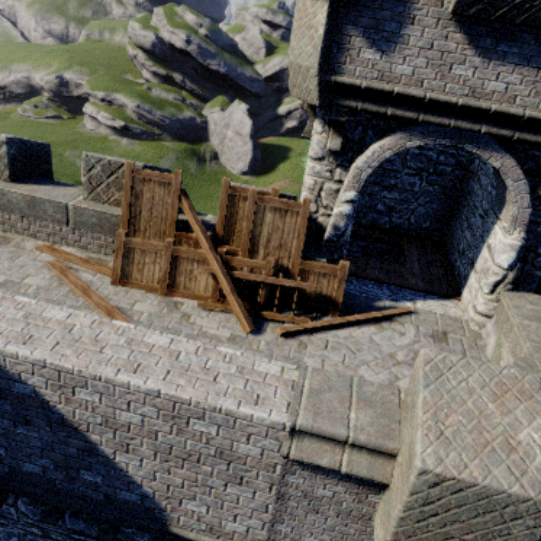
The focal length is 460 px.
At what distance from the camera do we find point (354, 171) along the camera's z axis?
27.7ft

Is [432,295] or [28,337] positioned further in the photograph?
[432,295]

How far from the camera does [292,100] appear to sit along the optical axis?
204ft

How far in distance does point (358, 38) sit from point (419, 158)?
18.7 ft

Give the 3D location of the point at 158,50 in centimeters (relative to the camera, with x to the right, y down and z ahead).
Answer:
(-1437, -2860, 5771)

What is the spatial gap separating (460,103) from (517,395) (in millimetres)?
4597

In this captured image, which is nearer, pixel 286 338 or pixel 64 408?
pixel 64 408

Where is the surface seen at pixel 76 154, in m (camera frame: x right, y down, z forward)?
(-21.50, -13.09, 51.22)

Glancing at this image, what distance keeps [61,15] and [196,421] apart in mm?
85767

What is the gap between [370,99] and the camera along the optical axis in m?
7.65

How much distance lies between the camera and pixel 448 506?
4827 mm

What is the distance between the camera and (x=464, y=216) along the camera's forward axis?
456 inches

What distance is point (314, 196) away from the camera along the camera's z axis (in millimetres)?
9121

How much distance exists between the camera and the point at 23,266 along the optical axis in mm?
9352

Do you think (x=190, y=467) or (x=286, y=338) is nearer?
(x=190, y=467)

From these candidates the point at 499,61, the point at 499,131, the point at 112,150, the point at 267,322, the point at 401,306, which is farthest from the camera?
the point at 112,150

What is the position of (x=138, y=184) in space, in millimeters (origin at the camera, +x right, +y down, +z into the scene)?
(-2543, -1695, 8954)

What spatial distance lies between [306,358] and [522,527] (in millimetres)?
3965

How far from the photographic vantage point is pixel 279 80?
61916 mm

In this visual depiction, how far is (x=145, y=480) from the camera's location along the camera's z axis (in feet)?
21.9

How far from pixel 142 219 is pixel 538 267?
7781 mm

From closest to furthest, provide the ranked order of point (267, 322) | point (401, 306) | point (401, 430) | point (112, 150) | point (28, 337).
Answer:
point (401, 430) < point (28, 337) < point (267, 322) < point (401, 306) < point (112, 150)

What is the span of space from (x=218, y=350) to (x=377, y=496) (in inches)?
105
